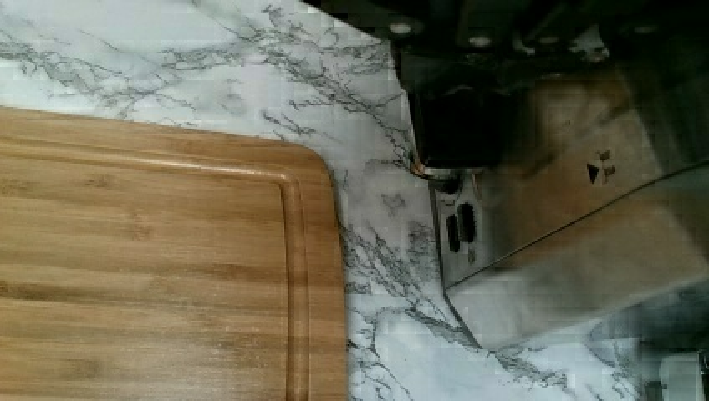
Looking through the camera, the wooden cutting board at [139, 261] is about 227 millimeters away.
